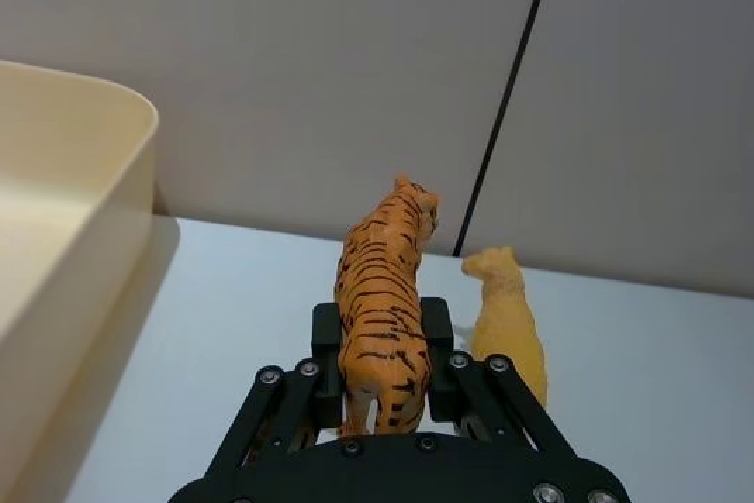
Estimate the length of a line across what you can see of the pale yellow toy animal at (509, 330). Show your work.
Physical size: about 2.8 cm
Opposite edges: (470, 341), (535, 323)
Apparent size = sqrt((535 - 470)^2 + (341 - 323)^2) = 67 px
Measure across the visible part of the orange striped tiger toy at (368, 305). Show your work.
Physical size: about 2.4 cm
Opposite edges: (336, 304), (420, 309)
Apparent size = sqrt((420 - 336)^2 + (309 - 304)^2) = 84 px
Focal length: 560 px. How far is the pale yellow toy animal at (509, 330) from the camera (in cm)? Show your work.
Distance from the camera = focal length * physical size / apparent size = 560 * 2.8 / 67 = 23.4 cm
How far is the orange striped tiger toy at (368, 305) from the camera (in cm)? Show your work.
Distance from the camera = focal length * physical size / apparent size = 560 * 2.4 / 84 = 16.0 cm
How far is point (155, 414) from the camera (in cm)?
22.4
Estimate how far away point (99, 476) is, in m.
0.200
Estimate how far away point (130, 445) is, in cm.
21.2
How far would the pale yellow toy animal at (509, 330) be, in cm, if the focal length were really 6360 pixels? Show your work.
Distance from the camera = focal length * physical size / apparent size = 6360 * 2.8 / 67 = 265.8 cm
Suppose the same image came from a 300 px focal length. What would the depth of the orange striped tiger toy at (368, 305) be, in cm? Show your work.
Distance from the camera = focal length * physical size / apparent size = 300 * 2.4 / 84 = 8.6 cm
